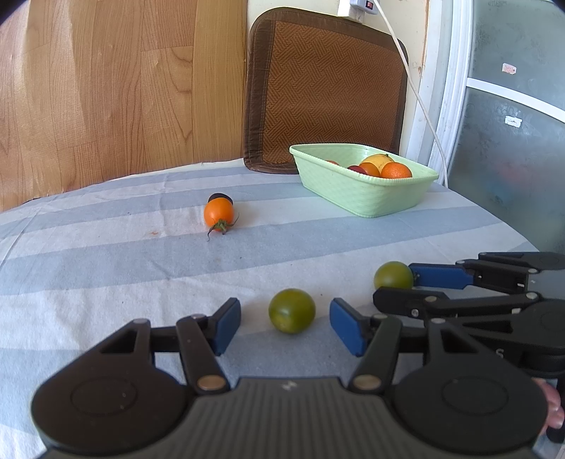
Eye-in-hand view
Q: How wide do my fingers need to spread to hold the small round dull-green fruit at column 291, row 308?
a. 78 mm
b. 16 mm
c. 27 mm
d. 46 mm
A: c
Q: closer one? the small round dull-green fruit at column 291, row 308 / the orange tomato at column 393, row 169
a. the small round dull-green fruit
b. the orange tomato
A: a
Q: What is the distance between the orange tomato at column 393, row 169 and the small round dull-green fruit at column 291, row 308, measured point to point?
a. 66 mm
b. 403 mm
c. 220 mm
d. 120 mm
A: c
